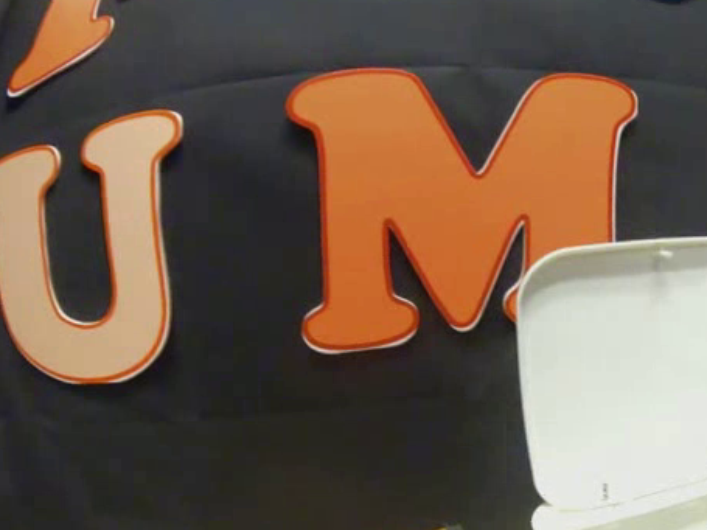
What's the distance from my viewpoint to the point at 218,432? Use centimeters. 56.8 cm.
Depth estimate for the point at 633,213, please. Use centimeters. 50.2 cm.
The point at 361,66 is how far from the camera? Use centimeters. 50.5 cm.
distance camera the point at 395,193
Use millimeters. 518 mm.
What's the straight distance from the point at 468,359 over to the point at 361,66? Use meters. 0.390 m.
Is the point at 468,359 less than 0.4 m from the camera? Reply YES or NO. NO.
